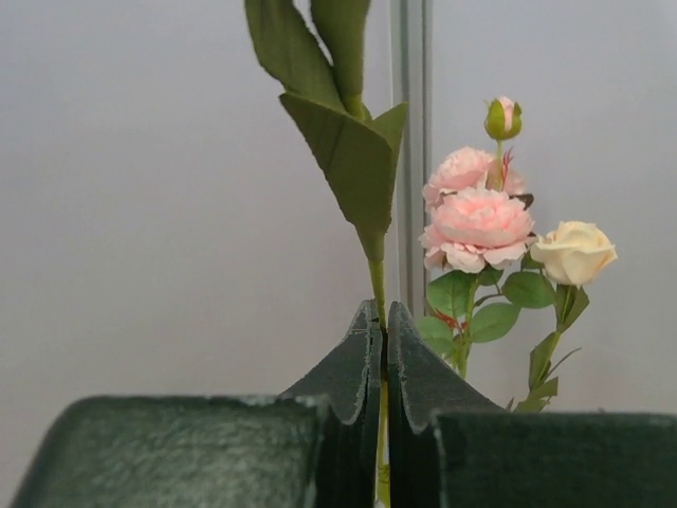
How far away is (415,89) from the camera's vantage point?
44.9cm

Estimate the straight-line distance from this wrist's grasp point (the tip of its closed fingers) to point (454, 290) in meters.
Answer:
0.176

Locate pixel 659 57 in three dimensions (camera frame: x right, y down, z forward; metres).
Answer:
(0.264, -0.162, 0.347)

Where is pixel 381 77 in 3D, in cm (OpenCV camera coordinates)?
(4.2, -17.0, 44.1)

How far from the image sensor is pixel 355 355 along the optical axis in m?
0.099

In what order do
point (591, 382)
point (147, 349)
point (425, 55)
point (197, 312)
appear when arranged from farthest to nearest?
point (591, 382) > point (425, 55) > point (197, 312) > point (147, 349)

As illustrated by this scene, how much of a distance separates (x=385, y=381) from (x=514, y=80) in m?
0.424

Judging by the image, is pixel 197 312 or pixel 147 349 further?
pixel 197 312

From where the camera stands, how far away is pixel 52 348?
0.877ft

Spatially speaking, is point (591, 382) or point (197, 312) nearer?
point (197, 312)

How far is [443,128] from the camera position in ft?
1.623

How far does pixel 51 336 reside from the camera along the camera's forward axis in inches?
10.44

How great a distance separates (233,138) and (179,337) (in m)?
0.143

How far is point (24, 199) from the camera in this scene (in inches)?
9.51

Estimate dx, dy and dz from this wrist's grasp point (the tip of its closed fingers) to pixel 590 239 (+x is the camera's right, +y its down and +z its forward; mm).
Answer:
(128, -27, 96)

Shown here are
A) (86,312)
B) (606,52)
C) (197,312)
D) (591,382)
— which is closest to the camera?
(86,312)

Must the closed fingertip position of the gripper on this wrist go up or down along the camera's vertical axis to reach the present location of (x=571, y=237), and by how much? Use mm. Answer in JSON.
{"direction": "up", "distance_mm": 28}

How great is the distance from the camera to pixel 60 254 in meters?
0.260

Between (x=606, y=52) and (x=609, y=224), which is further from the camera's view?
(x=609, y=224)

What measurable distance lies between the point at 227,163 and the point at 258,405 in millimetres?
312

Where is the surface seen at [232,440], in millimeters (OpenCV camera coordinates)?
(-7, 13, 32)

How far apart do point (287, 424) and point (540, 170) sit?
1.540 feet

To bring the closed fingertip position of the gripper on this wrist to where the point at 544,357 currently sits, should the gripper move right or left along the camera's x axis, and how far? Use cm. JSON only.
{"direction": "right", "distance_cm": 11.9}

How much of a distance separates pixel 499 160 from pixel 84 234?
0.268 meters

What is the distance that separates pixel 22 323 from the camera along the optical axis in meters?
0.253

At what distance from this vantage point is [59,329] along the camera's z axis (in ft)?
0.878

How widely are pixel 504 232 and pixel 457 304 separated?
0.064 metres
